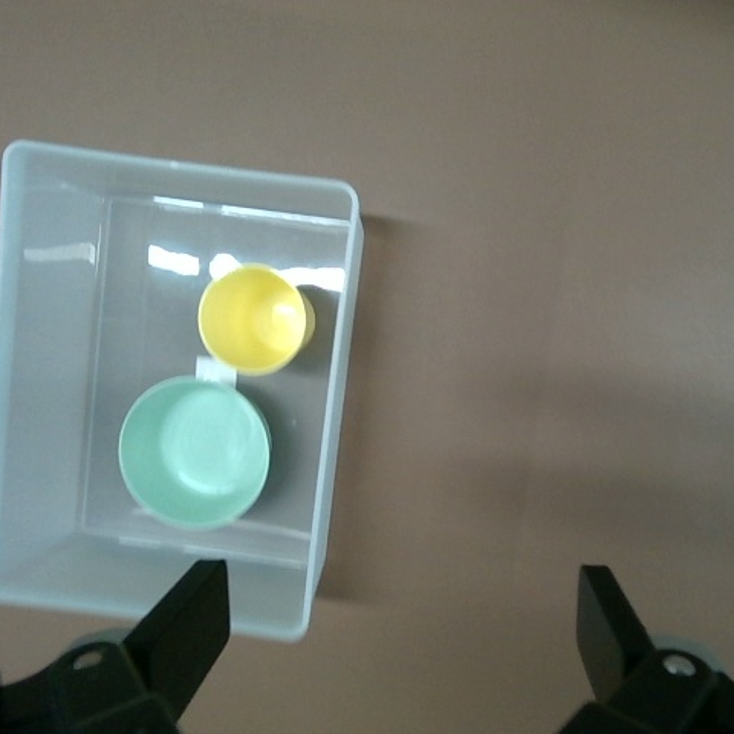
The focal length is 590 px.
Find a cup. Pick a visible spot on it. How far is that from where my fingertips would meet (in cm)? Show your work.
Where the fingertips would meet: pixel (405, 597), depth ≈ 16.4 cm
Cup: pixel (256, 317), depth ≈ 46.9 cm
Forward = object depth - fingertip depth = 46.9 - 16.4 = 30.5 cm
Right of the fingertips ≈ -13.7 cm
Down from the fingertips ≈ -10.7 cm
Total distance = sqrt(forward^2 + right^2 + down^2) = sqrt(30.5^2 + (-13.7)^2 + (-10.7)^2) = 35.1 cm
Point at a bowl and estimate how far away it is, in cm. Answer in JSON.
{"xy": [191, 454], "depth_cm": 50.8}
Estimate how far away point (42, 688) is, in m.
0.102
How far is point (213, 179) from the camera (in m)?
0.414
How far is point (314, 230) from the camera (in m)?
0.495
